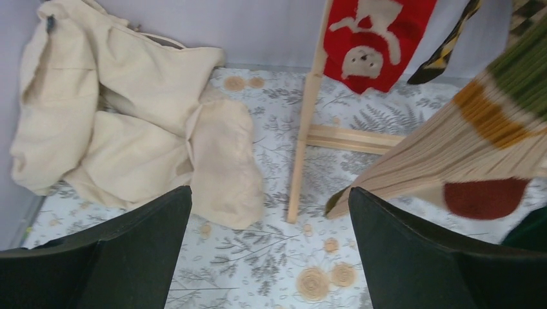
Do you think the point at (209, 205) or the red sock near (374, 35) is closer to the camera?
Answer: The red sock near (374, 35)
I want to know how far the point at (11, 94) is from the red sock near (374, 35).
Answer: 18.6 inches
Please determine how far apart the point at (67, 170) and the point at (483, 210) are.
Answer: 18.1 inches
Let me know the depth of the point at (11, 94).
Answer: 15.0 inches
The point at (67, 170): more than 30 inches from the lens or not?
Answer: Nope
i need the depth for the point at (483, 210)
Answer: 7.0 inches
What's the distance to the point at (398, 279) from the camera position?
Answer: 3.6 inches
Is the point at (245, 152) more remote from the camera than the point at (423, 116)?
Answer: Nope
